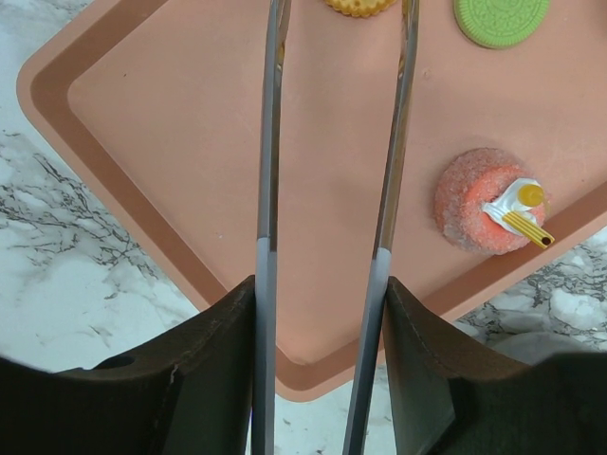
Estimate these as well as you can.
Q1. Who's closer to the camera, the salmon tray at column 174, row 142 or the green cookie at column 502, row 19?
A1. The green cookie is the nearer one.

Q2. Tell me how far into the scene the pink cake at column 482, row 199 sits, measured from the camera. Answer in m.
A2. 0.187 m, roughly.

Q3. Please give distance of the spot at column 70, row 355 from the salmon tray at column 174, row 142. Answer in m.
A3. Somewhere around 0.168 m.

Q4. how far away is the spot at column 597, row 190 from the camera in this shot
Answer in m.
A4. About 0.208 m from the camera.

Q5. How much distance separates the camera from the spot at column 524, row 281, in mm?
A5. 243 mm, roughly.

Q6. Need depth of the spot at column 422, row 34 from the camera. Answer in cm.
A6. It's about 20.1 cm away.

